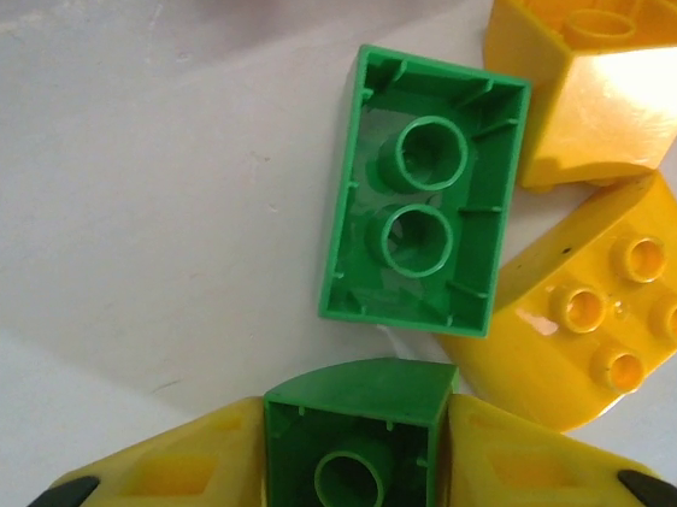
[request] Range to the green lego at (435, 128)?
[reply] 8.6 centimetres
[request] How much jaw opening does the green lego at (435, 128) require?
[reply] 3.0 centimetres
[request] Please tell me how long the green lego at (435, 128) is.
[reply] 4.7 centimetres
